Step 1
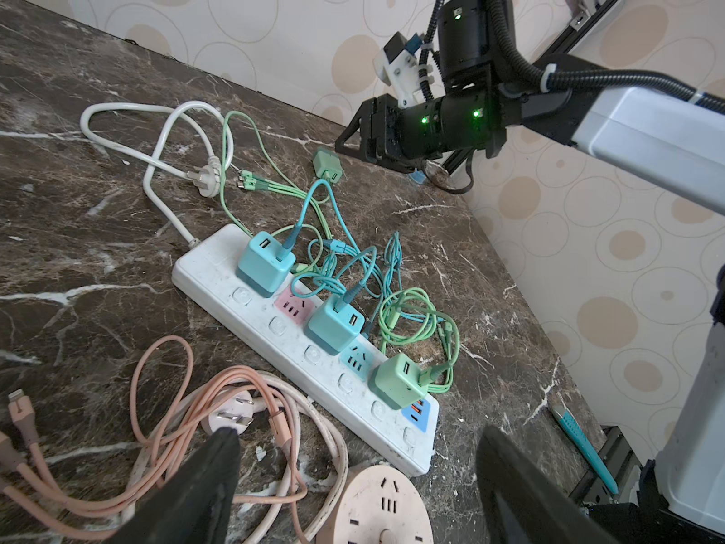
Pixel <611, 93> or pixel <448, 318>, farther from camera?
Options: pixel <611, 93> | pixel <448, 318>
pixel <448, 318>
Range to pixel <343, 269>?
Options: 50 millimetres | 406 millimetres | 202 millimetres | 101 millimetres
406 millimetres
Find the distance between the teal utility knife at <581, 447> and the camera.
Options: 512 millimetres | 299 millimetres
512 millimetres
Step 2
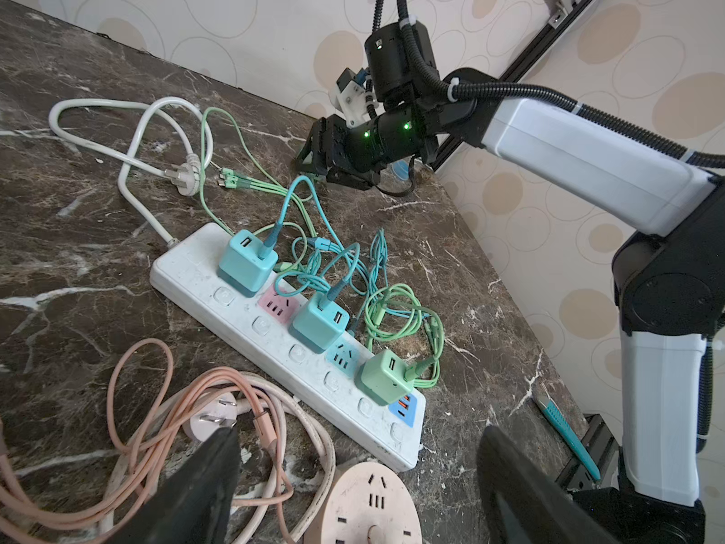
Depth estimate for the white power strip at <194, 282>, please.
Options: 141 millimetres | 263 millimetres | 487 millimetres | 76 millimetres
263 millimetres
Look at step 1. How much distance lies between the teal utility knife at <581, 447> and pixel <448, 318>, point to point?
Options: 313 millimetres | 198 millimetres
313 millimetres
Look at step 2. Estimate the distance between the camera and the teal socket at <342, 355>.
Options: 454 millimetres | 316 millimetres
316 millimetres
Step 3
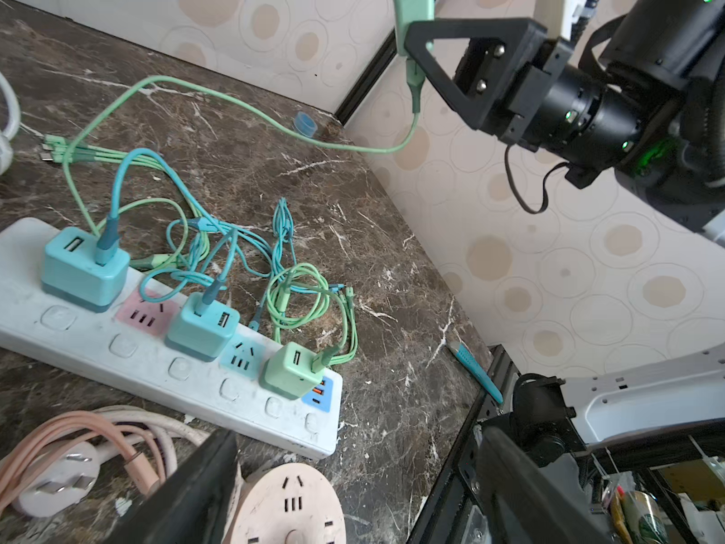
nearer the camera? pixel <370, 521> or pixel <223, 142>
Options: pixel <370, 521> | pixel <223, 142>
pixel <370, 521>
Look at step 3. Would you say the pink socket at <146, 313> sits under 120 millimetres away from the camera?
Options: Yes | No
No
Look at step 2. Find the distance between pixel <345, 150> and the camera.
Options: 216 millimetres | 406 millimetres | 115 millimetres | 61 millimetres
406 millimetres
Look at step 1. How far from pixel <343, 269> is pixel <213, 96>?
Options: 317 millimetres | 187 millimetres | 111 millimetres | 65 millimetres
317 millimetres
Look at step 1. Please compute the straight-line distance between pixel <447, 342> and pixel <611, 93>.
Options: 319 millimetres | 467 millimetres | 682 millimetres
319 millimetres
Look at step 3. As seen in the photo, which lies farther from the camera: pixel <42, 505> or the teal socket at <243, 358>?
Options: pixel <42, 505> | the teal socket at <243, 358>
the teal socket at <243, 358>
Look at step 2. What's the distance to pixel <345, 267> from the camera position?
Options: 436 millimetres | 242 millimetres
436 millimetres
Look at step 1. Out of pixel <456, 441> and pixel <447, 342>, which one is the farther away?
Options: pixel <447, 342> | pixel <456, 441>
pixel <447, 342>
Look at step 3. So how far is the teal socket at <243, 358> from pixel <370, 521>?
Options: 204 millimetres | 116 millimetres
204 millimetres
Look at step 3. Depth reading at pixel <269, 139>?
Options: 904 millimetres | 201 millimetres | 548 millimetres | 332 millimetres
548 millimetres
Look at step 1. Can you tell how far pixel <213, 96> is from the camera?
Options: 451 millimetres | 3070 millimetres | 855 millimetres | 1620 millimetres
451 millimetres
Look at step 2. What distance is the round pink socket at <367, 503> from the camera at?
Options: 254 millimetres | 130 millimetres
254 millimetres
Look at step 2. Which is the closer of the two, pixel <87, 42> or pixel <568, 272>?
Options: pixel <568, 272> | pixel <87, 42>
pixel <87, 42>
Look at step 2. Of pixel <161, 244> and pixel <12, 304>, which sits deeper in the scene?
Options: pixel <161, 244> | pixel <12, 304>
pixel <161, 244>
